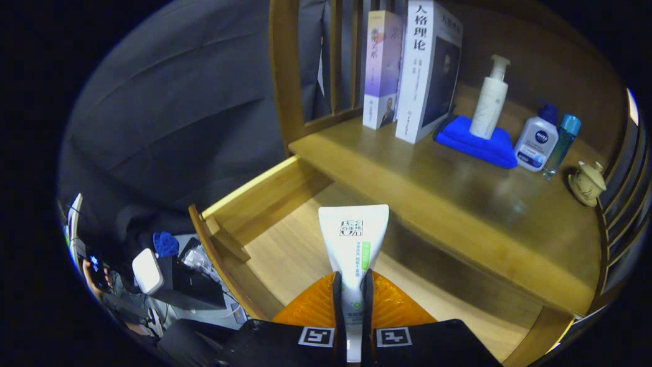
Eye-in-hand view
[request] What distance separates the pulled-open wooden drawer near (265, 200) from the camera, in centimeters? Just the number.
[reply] 27.2
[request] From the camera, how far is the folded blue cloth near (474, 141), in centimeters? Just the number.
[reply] 23.7
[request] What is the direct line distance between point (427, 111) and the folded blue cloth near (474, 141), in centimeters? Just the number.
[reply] 8.8
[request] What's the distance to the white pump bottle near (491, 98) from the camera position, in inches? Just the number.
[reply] 8.5
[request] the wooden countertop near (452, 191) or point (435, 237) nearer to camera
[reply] point (435, 237)
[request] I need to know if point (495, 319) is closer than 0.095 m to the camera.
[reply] No
